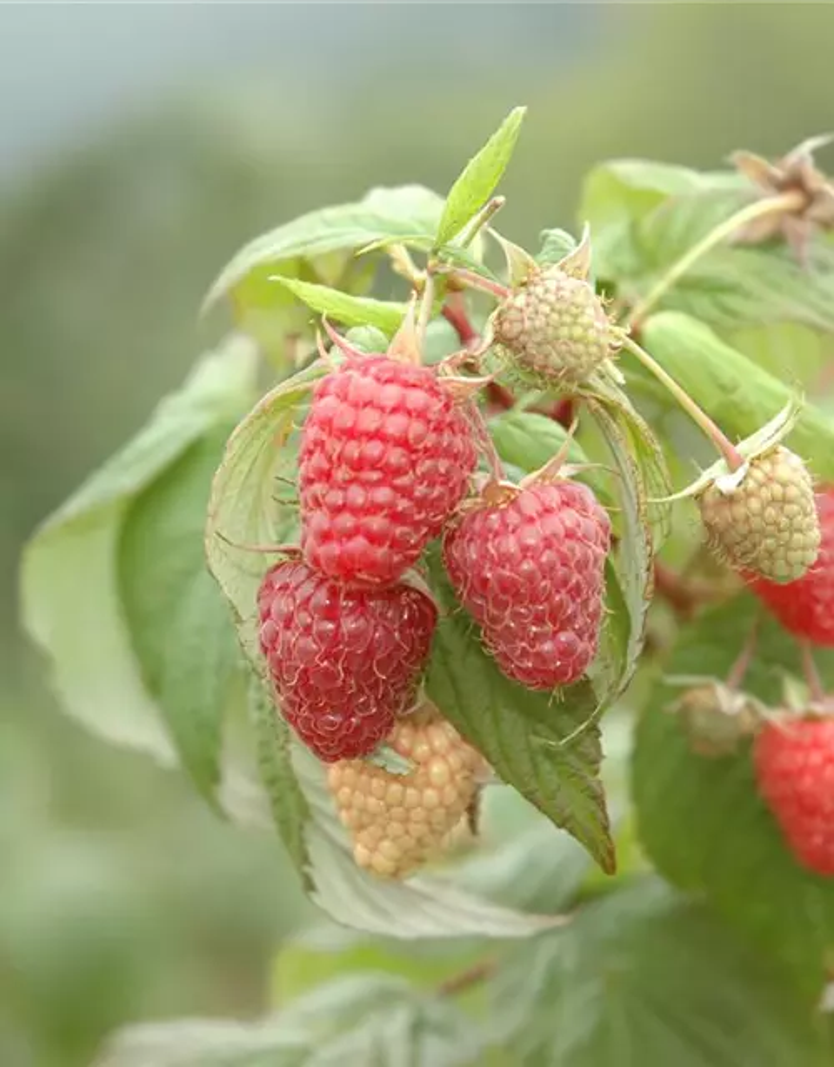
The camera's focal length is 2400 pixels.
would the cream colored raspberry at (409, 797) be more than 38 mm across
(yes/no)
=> no
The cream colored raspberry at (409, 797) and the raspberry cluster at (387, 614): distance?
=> About 33 mm, straight-line.
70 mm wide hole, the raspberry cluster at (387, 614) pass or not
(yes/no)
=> yes
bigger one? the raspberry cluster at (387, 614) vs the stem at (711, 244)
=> In real life, the raspberry cluster.
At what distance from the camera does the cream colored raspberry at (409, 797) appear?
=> Roughly 263 mm from the viewpoint.
